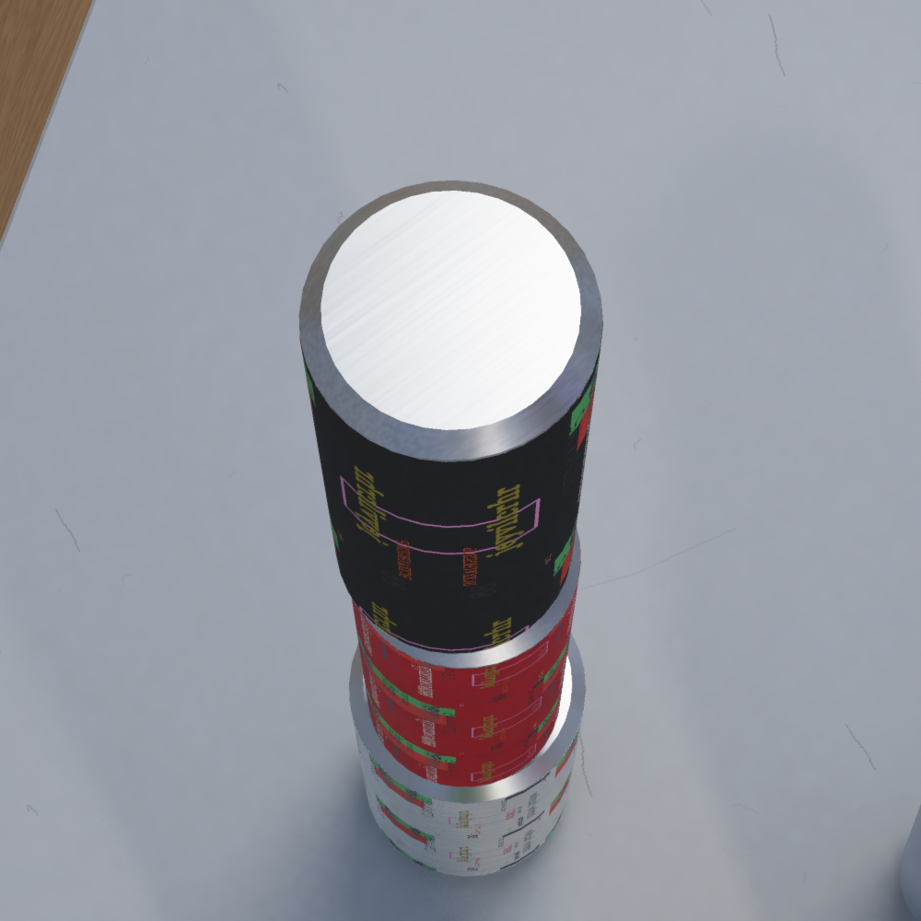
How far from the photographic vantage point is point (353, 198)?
858 mm

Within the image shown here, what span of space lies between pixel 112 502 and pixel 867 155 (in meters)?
0.293

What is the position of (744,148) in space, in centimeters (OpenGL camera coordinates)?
(10.1, 11.1, -86.4)

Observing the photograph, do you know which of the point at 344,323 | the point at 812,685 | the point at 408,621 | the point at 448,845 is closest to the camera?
the point at 344,323

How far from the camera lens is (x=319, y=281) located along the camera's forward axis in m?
0.422

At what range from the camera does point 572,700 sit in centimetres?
67.2

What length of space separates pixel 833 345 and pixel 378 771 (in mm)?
253

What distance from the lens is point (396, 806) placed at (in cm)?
70.5

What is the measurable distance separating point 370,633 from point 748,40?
1.310 feet

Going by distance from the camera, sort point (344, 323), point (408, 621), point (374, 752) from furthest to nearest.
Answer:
point (374, 752)
point (408, 621)
point (344, 323)

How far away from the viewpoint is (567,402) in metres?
0.417

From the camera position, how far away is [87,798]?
78.6cm

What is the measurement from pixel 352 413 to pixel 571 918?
0.392 meters

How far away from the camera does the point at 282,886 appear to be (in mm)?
776

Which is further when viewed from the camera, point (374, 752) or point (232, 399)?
point (232, 399)

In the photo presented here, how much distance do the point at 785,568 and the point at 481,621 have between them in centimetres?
31.9

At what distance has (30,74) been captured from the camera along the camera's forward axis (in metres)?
1.729

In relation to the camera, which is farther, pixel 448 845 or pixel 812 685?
pixel 812 685

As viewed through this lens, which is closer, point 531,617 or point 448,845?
point 531,617

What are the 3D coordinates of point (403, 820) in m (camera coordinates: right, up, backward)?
(-0.017, -0.106, -0.717)

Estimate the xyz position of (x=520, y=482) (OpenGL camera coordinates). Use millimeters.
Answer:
(11, -4, -434)

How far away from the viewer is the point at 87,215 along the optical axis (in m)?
0.856

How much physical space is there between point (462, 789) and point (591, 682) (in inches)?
5.60
